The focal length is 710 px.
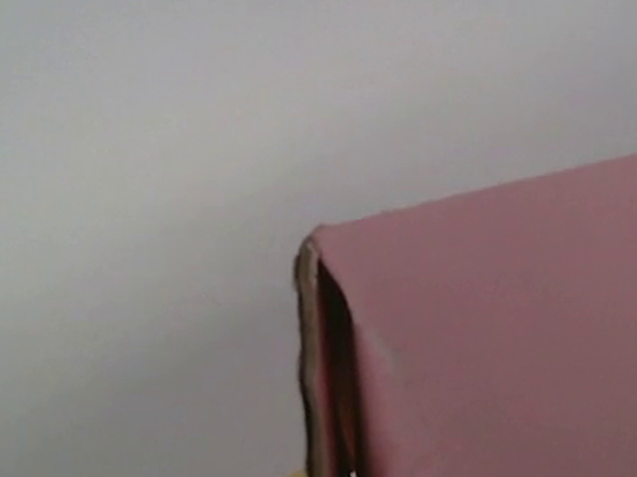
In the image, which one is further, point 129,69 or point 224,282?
point 129,69

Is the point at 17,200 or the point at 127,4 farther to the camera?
the point at 127,4

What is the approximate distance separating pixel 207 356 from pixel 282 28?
152 millimetres

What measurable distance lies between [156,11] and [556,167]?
17.2cm

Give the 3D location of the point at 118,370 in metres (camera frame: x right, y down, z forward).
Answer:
(-0.048, 0.032, 0.174)

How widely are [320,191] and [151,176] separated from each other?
5.3 cm

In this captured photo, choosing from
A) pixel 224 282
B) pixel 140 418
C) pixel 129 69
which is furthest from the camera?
pixel 129 69

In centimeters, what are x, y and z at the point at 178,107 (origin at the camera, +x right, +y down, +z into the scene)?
(-4.7, -4.4, 24.5)

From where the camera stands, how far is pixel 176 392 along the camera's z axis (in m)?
0.168

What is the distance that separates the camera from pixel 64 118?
0.244 metres

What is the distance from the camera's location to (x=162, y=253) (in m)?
0.199

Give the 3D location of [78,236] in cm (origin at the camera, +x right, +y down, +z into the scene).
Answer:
(-6.8, 0.0, 20.5)

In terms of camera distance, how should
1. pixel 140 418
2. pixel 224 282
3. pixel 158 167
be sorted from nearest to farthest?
pixel 140 418, pixel 224 282, pixel 158 167

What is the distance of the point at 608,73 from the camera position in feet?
0.817

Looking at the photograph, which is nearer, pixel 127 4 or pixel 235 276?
pixel 235 276

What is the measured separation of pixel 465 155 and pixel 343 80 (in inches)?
2.21

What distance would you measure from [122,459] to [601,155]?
0.537 ft

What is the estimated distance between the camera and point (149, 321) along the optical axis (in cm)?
18.3

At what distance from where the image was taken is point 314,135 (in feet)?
0.761

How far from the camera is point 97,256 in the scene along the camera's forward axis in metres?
0.200

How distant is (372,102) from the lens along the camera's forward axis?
242mm

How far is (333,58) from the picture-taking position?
0.262 m

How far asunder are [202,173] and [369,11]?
0.110 m
